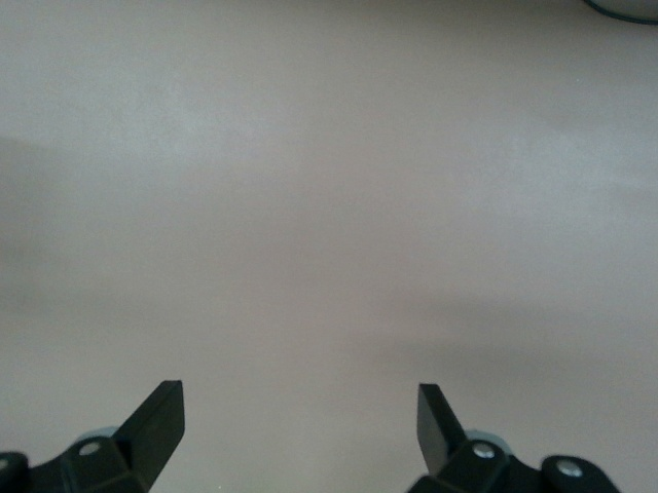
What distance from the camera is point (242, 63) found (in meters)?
0.548

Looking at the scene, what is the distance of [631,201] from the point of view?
1.876 ft

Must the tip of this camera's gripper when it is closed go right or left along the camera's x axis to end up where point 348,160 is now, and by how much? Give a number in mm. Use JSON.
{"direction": "right", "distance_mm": 34}

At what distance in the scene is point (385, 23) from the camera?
54.2 centimetres

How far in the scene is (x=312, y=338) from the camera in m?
0.597

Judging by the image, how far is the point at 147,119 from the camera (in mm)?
558

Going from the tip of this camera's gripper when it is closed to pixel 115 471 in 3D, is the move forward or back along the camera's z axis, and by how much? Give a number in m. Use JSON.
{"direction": "back", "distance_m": 0.062}

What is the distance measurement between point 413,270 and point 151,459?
0.495 metres

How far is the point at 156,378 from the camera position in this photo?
0.605 m

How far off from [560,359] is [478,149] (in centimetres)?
34.3

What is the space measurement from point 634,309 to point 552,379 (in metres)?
0.160

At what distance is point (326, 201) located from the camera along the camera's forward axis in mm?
572

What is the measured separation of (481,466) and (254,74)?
1.836 feet

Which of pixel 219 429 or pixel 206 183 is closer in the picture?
pixel 206 183

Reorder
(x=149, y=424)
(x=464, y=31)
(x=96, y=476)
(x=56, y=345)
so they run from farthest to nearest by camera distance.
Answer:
(x=56, y=345)
(x=464, y=31)
(x=149, y=424)
(x=96, y=476)

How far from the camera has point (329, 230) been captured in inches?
22.72

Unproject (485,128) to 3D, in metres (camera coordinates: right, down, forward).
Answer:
(0.218, -0.169, 0.560)

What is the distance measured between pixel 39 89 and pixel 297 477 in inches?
27.10

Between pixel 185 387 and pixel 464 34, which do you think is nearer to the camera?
pixel 464 34

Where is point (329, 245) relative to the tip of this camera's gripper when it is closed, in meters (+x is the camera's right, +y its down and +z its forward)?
(0.008, -0.063, 0.416)

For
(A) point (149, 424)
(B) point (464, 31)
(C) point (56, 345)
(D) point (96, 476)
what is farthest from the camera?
(C) point (56, 345)

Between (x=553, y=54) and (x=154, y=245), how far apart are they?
2.056 ft

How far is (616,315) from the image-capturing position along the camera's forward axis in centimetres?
59.2

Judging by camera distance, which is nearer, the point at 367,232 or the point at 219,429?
the point at 367,232

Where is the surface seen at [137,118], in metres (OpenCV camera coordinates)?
(-0.274, -0.183, 0.557)

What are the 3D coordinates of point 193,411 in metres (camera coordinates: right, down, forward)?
(-0.213, 0.253, 0.611)

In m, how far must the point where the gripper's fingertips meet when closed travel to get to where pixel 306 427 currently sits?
0.502
